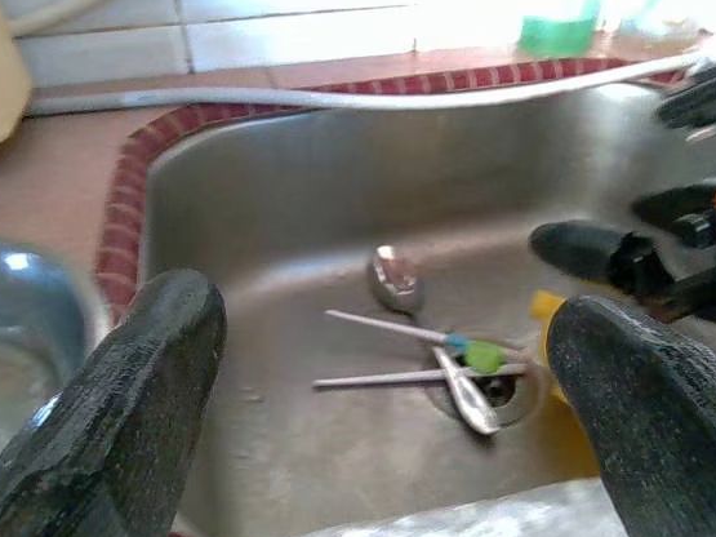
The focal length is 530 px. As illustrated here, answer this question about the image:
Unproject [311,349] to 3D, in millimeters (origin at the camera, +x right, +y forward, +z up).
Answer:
(-36, 387, -61)

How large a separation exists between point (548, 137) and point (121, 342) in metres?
0.42

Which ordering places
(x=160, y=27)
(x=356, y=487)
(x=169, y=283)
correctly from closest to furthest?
(x=169, y=283) → (x=356, y=487) → (x=160, y=27)

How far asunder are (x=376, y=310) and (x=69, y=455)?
0.37 meters

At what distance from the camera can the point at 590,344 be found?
0.09 m

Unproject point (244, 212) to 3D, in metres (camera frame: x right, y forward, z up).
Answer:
(-0.084, 0.381, 0.041)

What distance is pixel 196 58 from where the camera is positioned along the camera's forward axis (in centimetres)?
40.8

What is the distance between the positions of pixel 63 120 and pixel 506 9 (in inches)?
14.71

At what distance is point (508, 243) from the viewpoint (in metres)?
0.47

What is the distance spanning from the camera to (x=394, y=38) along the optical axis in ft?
1.47

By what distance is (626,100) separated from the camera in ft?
1.36

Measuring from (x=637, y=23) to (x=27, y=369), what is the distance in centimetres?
51.7

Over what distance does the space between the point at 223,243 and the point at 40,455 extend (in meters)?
0.33

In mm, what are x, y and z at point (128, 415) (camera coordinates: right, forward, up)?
(-28, 61, -18)

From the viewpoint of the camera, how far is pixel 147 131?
32.9cm

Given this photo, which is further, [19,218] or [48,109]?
[48,109]

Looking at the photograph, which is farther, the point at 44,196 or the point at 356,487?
the point at 356,487

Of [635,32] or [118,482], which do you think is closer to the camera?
[118,482]

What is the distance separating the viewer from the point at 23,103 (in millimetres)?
300

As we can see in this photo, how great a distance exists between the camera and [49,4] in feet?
1.18

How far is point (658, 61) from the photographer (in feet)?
1.34

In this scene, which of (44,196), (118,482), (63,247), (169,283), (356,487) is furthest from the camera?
(356,487)

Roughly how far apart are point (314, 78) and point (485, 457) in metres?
0.30
